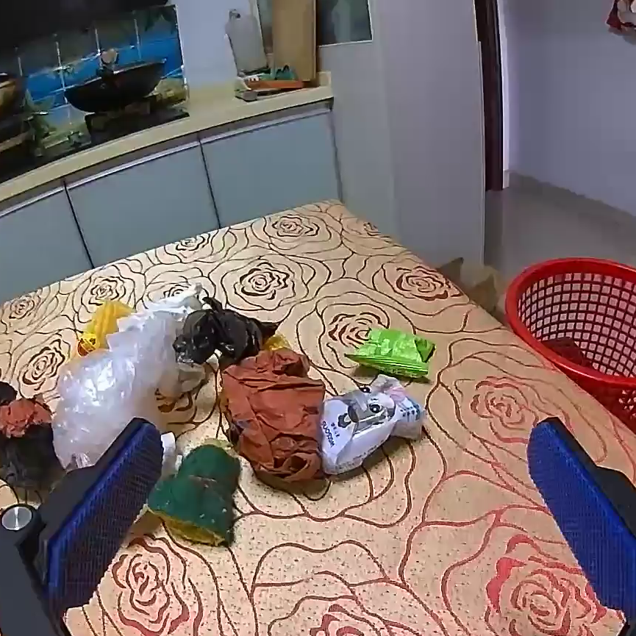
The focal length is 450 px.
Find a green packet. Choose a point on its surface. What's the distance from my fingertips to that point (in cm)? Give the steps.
Where the fingertips would meet: at (341, 417), depth ≈ 13.1 cm
Green packet: at (391, 355), depth ≈ 33.0 cm
Forward = object depth - fingertip depth = 33.0 - 13.1 = 19.9 cm
Right of the fingertips ≈ 3.6 cm
Down from the fingertips ≈ 0.6 cm
Straight-line distance = √(forward² + right² + down²) = √(19.9² + 3.6² + 0.6²) = 20.2 cm
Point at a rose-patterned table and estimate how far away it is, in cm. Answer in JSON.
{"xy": [343, 605], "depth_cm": 19.4}
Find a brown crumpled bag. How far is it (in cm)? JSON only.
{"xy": [273, 421], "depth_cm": 25.7}
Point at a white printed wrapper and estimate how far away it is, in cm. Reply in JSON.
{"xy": [369, 425], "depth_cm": 26.2}
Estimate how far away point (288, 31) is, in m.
1.168
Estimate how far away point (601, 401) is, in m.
0.319
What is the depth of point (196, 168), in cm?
108.7
